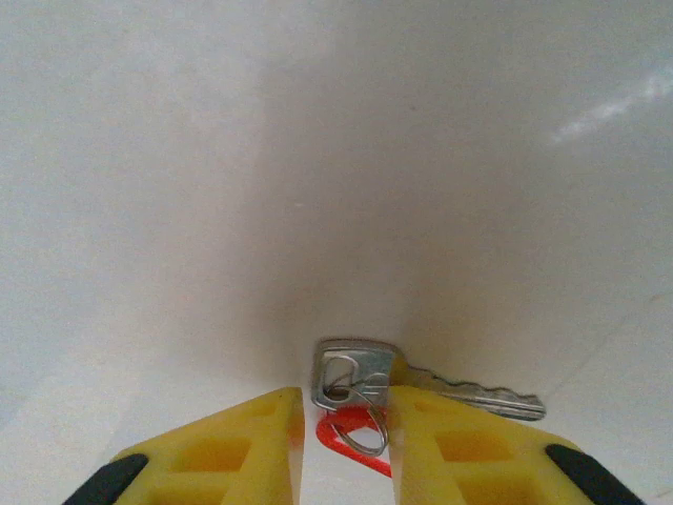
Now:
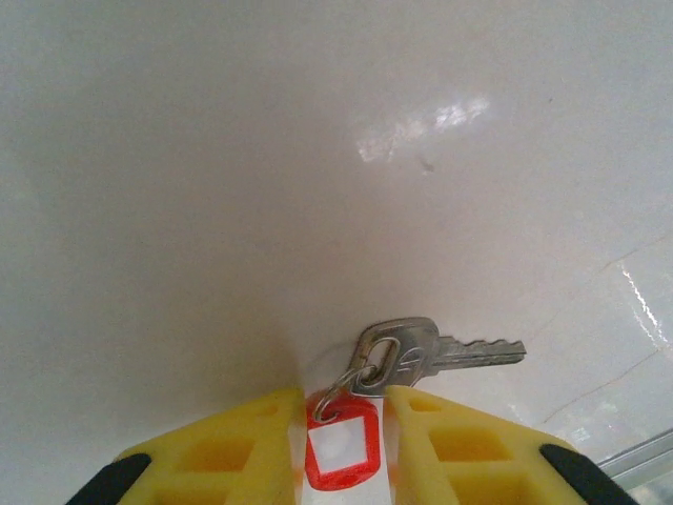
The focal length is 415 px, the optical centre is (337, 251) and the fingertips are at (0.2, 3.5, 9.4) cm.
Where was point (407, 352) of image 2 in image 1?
[370, 376]
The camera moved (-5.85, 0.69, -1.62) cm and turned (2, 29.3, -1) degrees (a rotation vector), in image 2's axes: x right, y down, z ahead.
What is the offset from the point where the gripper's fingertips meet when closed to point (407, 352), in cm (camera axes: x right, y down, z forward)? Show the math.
Same point in image 1: (370, 376)
Lens distortion: small
Corrected for the turn = (370, 376) rotated by (-2, -29.3, 1) degrees = (142, 404)
Shift in x = 142 - 407 = -265 px
Pixels from centre = 142 - 337 = -195 px
Depth = (focal length * move right - pixels from centre * move ahead) / shift = (415 * (-5.85) - (-195) * (-1.62)) / (-265) = (-2427.75 - 315.9) / (-265) = -2743.65 / (-265) = 10.4 cm
Right of the camera = (x - centre x) * depth / focal length = (407 - 337) * 10.4 / 415 = 1.8 cm
Down from the camera = (y - centre y) * depth / focal length = (352 - 251) * 10.4 / 415 = 2.5 cm
From the fingertips = (right, down, depth) - fingertips = (1.8, 2.5, 10.4) - (0.2, 3.5, 9.4) = (1.6, -1.0, 1.0) cm
Between the fingers? maybe
